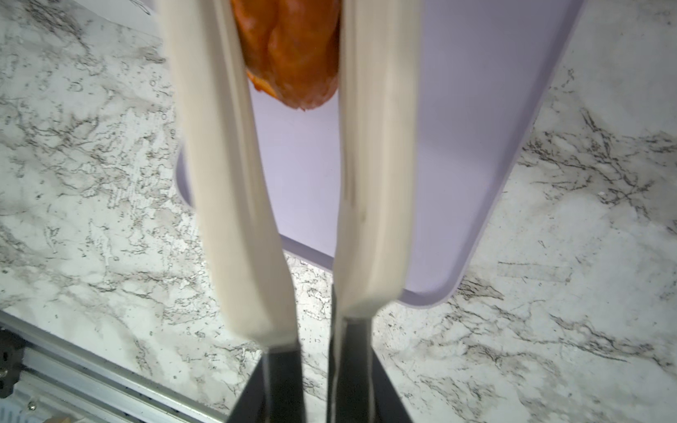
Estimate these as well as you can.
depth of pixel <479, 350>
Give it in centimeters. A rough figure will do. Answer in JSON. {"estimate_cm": 26}
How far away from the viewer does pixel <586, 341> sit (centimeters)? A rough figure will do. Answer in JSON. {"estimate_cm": 25}
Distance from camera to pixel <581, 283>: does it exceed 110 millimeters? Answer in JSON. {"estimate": true}
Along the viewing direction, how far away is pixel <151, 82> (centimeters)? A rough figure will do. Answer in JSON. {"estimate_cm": 25}
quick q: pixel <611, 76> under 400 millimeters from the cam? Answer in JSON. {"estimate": true}
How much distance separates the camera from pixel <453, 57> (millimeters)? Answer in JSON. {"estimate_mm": 221}
